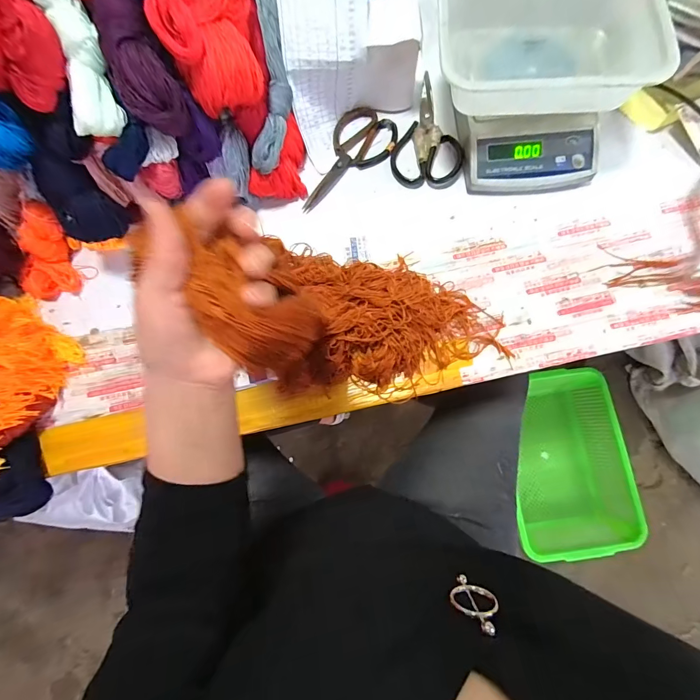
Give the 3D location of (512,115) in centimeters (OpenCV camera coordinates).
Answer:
(23.3, -33.4, 50.0)

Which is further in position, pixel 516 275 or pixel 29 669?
pixel 29 669

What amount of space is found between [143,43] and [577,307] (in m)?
0.616

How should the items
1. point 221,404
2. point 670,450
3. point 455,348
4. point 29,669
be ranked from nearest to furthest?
point 221,404
point 455,348
point 670,450
point 29,669

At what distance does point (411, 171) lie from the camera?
56.2 centimetres

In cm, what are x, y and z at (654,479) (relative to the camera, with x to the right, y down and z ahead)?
(88.7, 37.5, 103.2)

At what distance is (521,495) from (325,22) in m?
1.165

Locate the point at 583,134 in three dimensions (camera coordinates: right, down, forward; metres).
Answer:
(0.338, -0.311, 0.502)

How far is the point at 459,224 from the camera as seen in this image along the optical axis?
540 millimetres

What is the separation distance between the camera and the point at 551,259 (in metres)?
0.515

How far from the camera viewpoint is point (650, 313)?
486 mm

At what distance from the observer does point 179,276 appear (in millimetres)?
231

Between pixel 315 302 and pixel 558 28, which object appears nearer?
pixel 315 302

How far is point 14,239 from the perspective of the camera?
55.0 cm

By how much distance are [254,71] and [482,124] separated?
31.9cm

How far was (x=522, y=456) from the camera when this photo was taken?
3.590 feet

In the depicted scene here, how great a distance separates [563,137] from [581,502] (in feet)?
3.042

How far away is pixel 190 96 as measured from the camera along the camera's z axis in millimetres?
441

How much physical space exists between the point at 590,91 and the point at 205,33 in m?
0.465

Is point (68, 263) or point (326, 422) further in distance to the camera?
point (326, 422)

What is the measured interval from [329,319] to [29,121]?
0.412 metres

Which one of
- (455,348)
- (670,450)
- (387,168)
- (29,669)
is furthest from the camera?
(29,669)

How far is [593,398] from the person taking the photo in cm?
100.8
